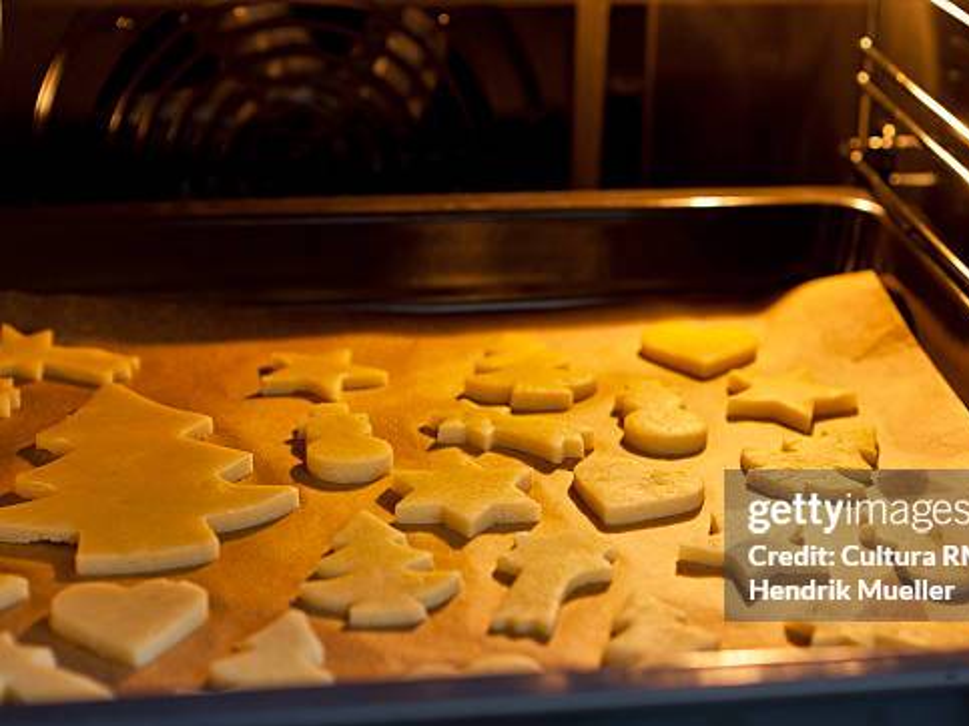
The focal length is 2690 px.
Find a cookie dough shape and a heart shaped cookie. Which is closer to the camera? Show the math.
Cookie dough shape: at (514, 434), depth ≈ 98.3 cm
Heart shaped cookie: at (129, 616), depth ≈ 85.5 cm
Depths: 85.5 < 98.3
Closer: heart shaped cookie
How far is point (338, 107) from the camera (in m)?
1.140
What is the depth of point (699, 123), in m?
1.177
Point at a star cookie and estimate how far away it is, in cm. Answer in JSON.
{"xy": [466, 494], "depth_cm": 93.4}
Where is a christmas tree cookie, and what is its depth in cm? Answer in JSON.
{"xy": [378, 578], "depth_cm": 88.2}
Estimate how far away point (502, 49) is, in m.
1.129
